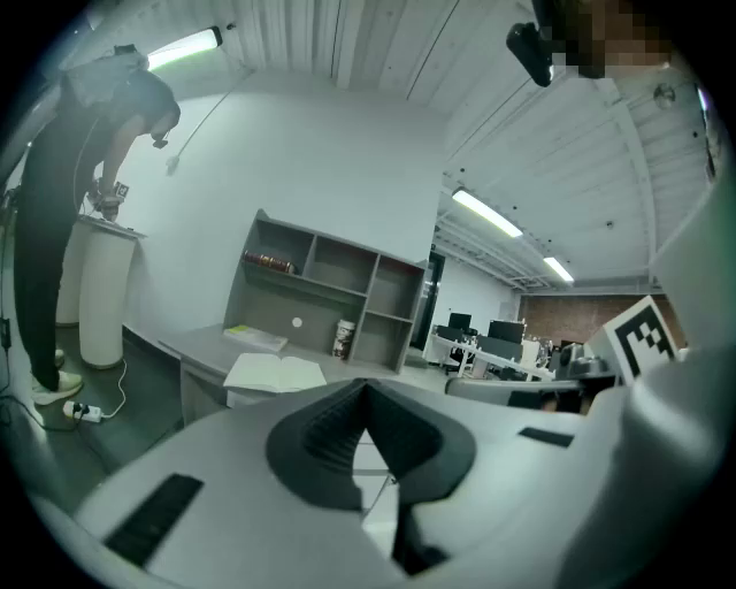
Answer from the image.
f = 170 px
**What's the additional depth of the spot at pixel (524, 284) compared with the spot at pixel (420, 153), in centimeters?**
300 cm

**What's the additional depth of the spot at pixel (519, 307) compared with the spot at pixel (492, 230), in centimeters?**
158 cm

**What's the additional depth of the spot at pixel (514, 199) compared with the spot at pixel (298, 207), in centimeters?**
96 cm

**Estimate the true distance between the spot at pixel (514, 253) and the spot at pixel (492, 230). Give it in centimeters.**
114 cm

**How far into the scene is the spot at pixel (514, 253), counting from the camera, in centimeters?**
313 cm

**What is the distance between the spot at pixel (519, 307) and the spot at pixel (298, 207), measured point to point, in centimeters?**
609 cm

